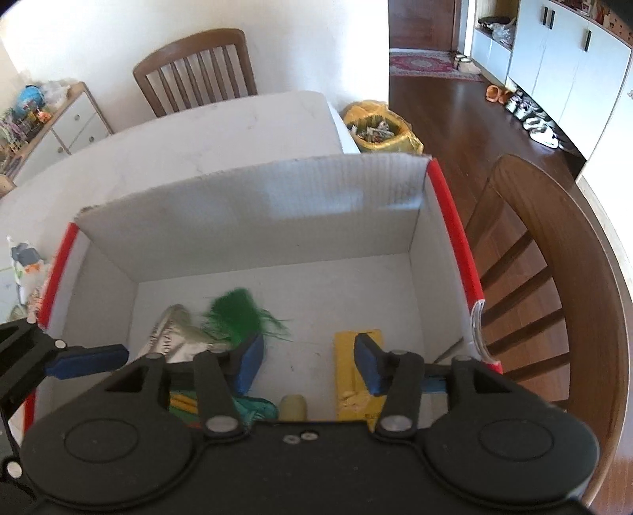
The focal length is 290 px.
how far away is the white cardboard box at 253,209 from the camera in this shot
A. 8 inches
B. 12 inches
A
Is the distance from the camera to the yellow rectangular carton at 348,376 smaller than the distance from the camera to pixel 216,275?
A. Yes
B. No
A
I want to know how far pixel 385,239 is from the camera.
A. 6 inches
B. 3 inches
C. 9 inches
C
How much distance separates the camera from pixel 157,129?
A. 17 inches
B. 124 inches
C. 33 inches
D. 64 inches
A
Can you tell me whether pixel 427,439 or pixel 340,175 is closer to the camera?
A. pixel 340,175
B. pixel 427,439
B
